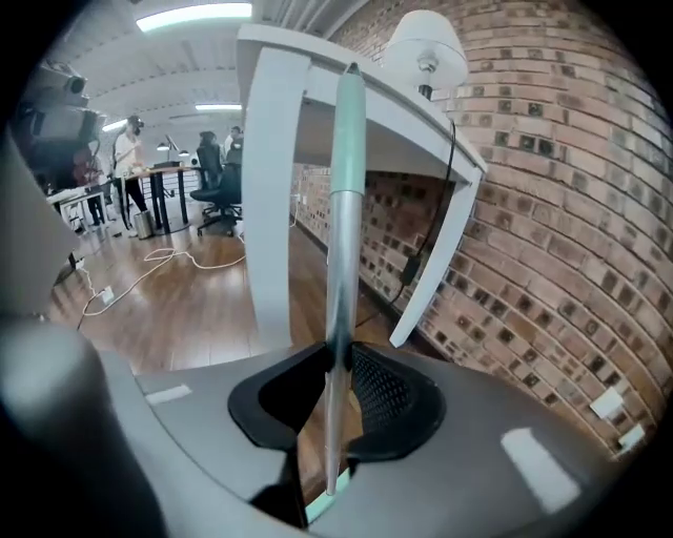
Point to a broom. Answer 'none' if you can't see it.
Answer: none
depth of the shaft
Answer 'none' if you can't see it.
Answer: I'd estimate 93 millimetres.
